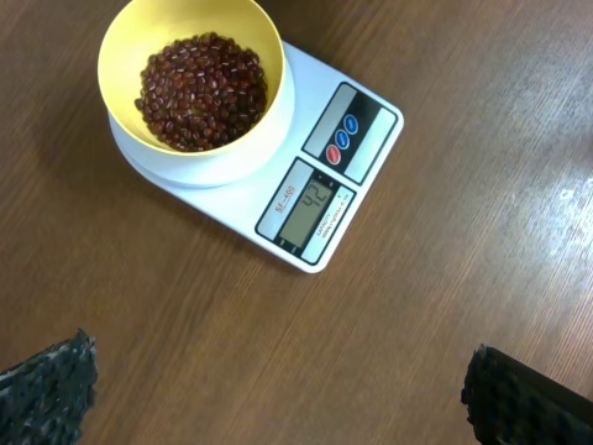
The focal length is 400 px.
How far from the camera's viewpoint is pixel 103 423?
302mm

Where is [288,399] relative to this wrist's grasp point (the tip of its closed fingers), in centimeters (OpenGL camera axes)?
(-0.3, -10.4, -21.6)

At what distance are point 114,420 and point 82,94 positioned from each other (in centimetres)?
26.8

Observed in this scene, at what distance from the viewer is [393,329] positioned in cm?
32.2

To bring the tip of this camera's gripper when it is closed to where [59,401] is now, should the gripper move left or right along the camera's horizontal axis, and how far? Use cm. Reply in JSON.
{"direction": "left", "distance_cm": 4.5}

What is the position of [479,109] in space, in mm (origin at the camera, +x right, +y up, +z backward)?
(159, 98, -351)

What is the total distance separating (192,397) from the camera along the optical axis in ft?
1.01

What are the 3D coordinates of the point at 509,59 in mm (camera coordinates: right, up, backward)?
(189, 144, -358)

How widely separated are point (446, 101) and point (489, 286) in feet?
0.53

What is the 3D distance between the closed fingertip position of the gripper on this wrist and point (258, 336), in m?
0.23

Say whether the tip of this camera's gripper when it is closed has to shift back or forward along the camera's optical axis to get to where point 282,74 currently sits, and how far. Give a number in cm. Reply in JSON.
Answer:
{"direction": "forward", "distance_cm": 16.1}

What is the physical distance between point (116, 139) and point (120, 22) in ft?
0.27

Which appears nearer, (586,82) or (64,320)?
(64,320)

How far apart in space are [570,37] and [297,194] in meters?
0.29

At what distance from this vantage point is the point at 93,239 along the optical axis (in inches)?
12.66

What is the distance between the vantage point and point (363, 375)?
1.036 feet

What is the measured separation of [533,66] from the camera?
358mm

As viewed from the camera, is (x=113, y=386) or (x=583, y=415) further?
(x=113, y=386)

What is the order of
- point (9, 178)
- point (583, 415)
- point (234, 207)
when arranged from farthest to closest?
point (9, 178), point (234, 207), point (583, 415)

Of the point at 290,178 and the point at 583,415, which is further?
the point at 290,178

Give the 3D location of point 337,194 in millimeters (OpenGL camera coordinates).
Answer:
(32, 22, -317)

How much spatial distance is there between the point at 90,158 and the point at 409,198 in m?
0.27

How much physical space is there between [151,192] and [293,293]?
14.3cm

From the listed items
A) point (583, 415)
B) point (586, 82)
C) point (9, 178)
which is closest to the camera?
point (583, 415)

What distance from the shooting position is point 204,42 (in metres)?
0.30

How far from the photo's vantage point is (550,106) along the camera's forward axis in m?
0.35

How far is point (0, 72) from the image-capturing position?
338mm
